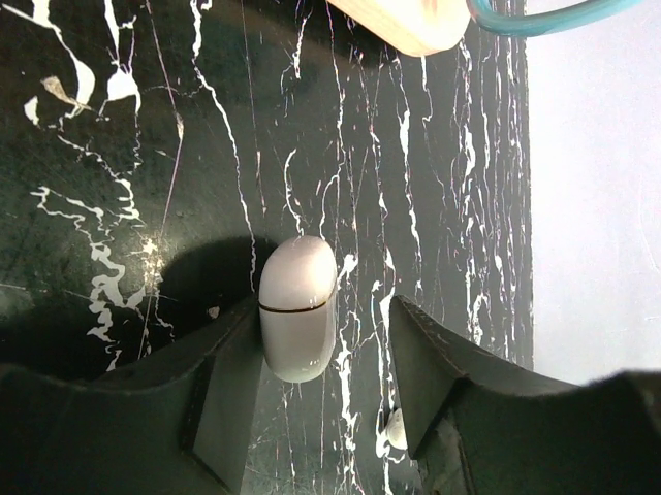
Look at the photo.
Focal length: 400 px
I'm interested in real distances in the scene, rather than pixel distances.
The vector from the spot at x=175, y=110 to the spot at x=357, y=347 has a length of 142 mm.
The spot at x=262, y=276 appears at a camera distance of 134 mm.
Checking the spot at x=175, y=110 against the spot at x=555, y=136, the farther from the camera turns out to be the spot at x=555, y=136.
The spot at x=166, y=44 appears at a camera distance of 122 mm.
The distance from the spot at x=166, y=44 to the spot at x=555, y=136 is 611 mm.
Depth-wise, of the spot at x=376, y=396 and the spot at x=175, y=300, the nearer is the spot at x=175, y=300.
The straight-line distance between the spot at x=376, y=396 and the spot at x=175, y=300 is 143 mm.
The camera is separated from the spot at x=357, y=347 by 211 mm.
